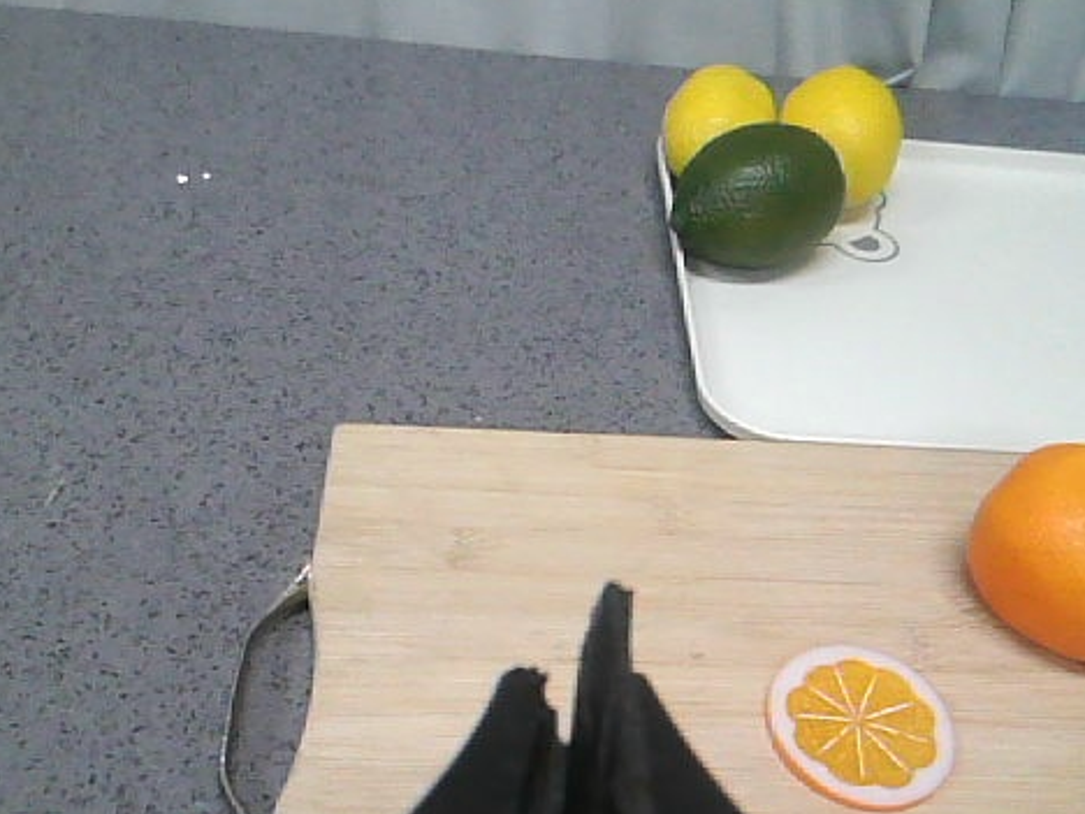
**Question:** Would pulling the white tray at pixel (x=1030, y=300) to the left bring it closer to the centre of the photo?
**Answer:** yes

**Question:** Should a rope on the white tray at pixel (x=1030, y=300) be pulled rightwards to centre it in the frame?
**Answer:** no

